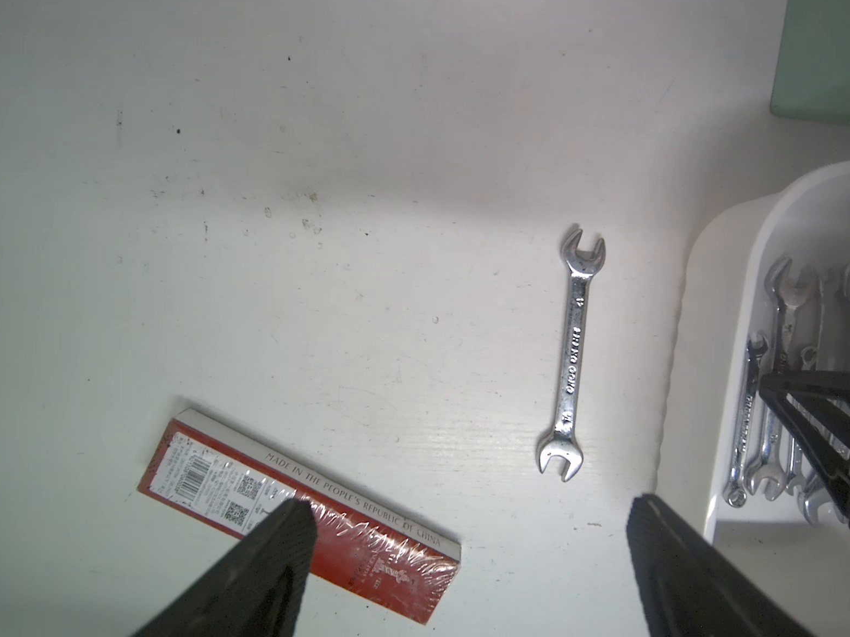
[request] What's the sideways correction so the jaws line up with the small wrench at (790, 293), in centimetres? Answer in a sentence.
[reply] Relative to the jaws, the side-to-side position of the small wrench at (790, 293) is 20.3 cm to the right.
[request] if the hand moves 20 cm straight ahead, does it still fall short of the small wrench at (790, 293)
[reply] no
